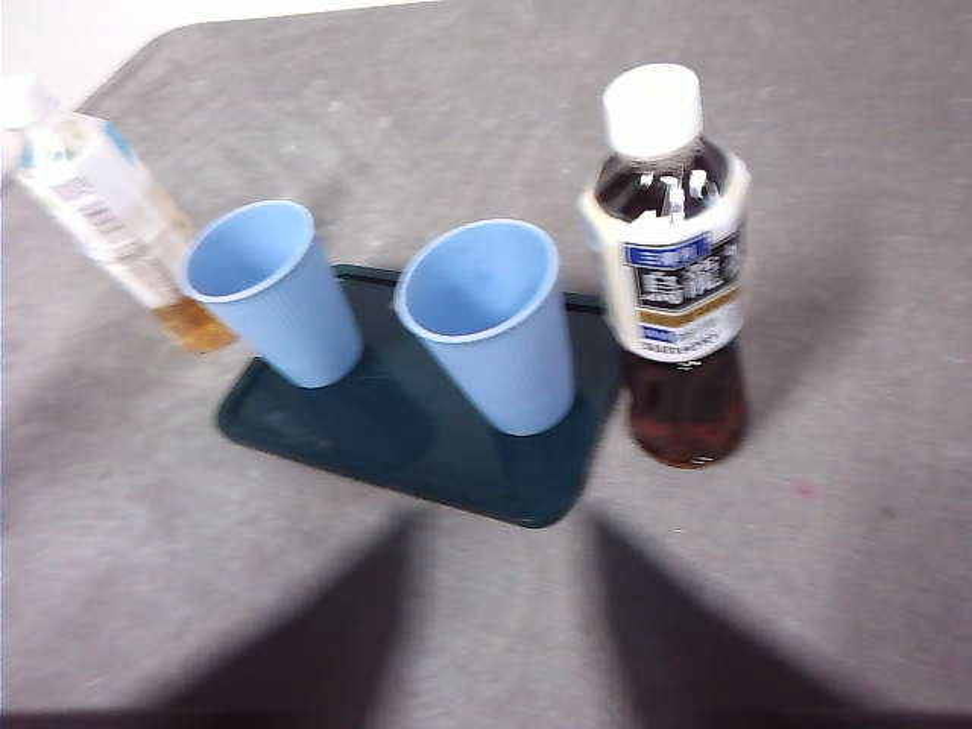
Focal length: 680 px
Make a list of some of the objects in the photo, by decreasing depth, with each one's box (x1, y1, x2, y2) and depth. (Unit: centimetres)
blue plastic cup: [181, 200, 363, 387]; 43.7 cm
dark green tray: [219, 266, 618, 527]; 42.1 cm
blue plastic cup: [395, 220, 576, 436]; 38.7 cm
clear bottle with white cap: [0, 74, 235, 352]; 37.8 cm
dark tea bottle: [580, 64, 749, 468]; 23.8 cm

